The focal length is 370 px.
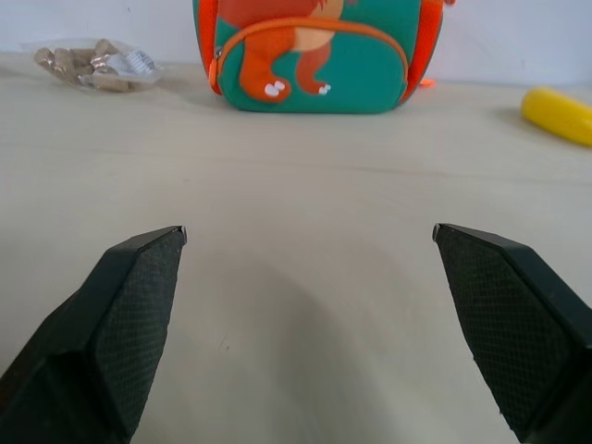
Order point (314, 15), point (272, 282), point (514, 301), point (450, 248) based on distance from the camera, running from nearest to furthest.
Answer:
point (514, 301) < point (450, 248) < point (272, 282) < point (314, 15)

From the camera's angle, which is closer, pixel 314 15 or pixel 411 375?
pixel 411 375

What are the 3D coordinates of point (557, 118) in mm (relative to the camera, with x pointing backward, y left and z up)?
(-350, -262, 99)

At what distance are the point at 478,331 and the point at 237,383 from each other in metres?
0.07

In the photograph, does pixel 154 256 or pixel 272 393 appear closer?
pixel 154 256

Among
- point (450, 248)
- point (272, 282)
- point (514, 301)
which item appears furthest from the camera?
point (272, 282)

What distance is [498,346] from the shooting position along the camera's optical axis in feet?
0.24

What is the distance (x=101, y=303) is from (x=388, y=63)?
0.35 m

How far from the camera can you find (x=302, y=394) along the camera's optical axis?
11.5 centimetres

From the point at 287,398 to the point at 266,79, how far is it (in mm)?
286

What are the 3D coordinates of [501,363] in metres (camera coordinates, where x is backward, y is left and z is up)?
(-0.071, -0.042, -0.028)

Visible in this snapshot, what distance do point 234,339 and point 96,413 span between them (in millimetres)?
71

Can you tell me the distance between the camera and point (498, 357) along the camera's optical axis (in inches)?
2.83

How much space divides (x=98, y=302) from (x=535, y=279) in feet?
0.26

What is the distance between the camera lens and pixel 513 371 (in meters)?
0.07

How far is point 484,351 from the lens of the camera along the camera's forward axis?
77 millimetres

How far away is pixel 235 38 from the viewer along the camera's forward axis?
0.32 m

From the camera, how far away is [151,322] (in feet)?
0.25

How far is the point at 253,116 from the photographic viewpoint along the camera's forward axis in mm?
381

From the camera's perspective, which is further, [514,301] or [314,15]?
[314,15]

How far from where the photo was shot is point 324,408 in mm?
111

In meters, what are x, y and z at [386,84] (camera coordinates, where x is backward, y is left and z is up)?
(-0.355, -0.095, 0.133)
